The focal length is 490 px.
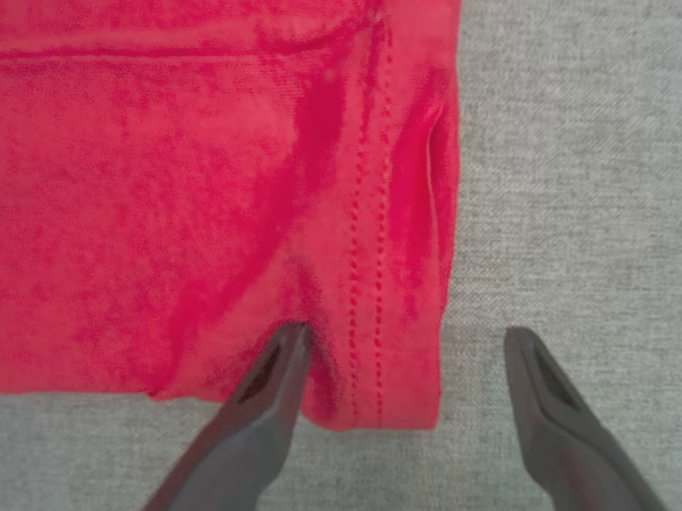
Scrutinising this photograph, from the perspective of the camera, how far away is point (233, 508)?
0.068 m

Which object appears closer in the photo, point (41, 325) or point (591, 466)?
point (591, 466)

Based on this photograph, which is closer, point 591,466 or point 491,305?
point 591,466

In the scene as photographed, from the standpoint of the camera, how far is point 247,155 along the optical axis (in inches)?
4.35

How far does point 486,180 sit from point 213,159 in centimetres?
6.2

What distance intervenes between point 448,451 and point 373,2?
103mm

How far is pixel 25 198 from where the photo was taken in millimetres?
114

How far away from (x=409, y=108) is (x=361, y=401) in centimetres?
6.2

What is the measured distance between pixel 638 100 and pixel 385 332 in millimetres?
82

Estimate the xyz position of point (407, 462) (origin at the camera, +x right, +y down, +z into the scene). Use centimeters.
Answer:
(1.6, 5.0, 11.3)

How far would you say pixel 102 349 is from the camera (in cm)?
11.3

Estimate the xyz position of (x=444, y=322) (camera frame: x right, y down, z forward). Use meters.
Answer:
(0.024, 0.016, 0.113)

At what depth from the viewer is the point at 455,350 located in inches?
4.44

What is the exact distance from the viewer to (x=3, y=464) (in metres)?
0.119

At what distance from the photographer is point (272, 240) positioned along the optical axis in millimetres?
109

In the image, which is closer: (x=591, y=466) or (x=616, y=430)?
(x=591, y=466)

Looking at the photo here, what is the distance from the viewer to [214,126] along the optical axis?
0.111m

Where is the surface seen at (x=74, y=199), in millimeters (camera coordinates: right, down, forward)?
(-58, -12, 113)

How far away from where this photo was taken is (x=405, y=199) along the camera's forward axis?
101 mm

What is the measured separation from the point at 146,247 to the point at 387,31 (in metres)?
0.069
